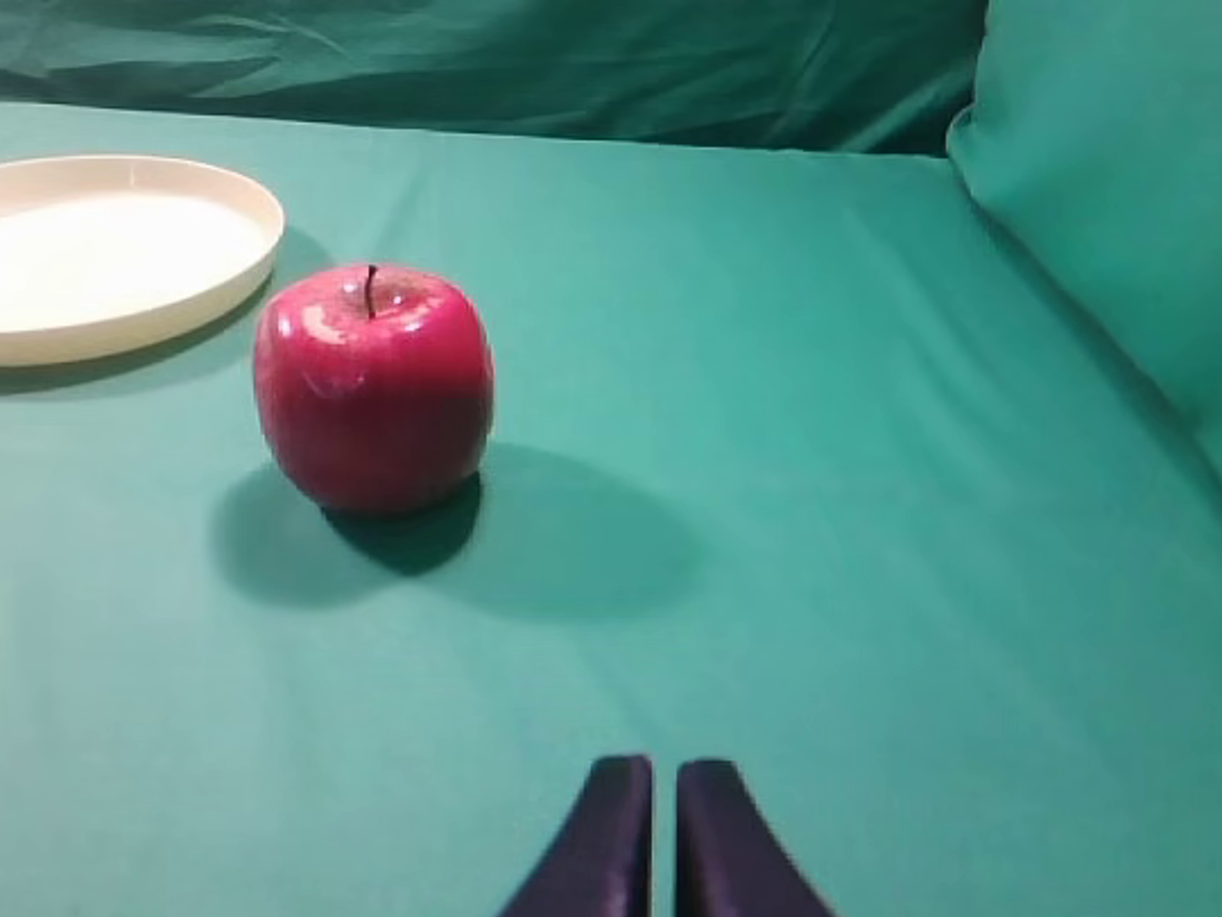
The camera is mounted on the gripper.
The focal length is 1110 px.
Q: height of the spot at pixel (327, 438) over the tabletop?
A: Its height is 41 millimeters.
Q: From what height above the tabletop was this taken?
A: The camera is at 232 millimeters.
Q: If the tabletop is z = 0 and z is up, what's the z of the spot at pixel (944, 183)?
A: Its height is 0 millimeters.
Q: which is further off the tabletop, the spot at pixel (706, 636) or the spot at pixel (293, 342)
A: The spot at pixel (293, 342) is higher.
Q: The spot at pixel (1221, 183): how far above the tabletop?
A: Its height is 95 millimeters.
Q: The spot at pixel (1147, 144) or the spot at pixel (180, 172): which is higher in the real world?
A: The spot at pixel (1147, 144) is higher.
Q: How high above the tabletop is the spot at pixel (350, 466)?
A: It's 32 millimeters up.
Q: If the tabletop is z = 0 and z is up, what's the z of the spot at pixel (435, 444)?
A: It's 36 millimeters up.
